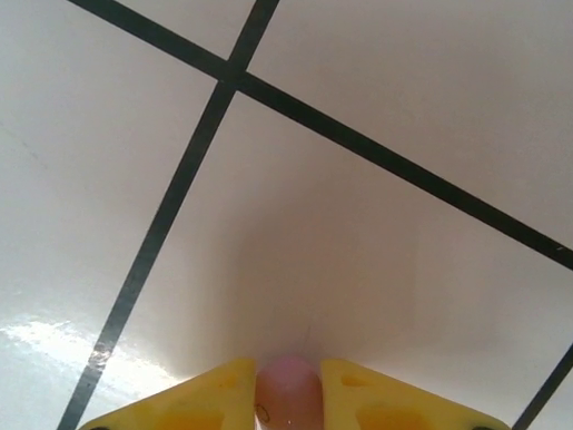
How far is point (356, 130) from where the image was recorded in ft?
0.291

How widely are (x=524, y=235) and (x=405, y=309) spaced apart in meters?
0.031

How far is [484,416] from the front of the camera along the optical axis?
66 mm

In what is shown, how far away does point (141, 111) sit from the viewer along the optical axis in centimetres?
8.5

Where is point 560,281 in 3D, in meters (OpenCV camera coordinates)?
(0.062, 0.015, 0.100)

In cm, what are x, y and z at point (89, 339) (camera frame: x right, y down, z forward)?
(-4.3, 2.7, 9.5)

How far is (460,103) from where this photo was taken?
3.49 inches

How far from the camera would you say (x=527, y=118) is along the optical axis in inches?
3.56

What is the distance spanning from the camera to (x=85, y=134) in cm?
8.5

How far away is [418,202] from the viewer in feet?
0.305

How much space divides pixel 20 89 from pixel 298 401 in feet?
0.266

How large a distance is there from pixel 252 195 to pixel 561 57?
68 millimetres

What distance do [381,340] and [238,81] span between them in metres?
0.064

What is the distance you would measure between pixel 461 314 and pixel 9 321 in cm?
10.0

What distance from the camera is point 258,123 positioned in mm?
87

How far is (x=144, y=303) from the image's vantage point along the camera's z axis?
9.4 cm

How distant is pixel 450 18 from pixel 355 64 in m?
0.020

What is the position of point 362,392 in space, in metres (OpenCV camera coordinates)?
(0.013, 0.030, 0.073)
